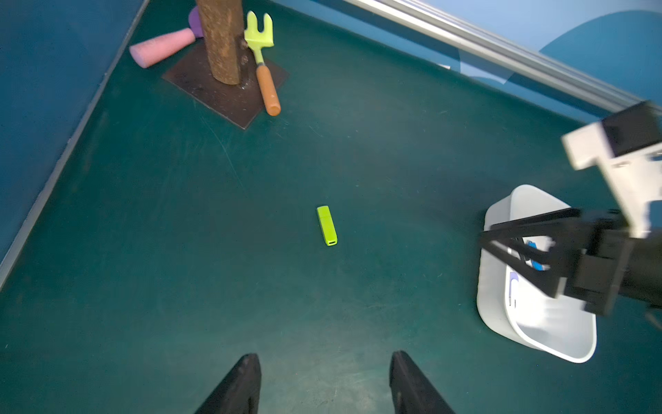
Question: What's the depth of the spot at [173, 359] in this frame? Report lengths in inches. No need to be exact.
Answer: ~10 in

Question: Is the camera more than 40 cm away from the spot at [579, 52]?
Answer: yes

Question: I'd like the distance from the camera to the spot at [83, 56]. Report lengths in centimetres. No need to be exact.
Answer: ~32 cm

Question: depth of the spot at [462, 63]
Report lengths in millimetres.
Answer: ~525 mm

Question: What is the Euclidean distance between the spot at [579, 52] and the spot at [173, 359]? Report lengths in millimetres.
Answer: ~898 mm

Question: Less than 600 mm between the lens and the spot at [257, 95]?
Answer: yes

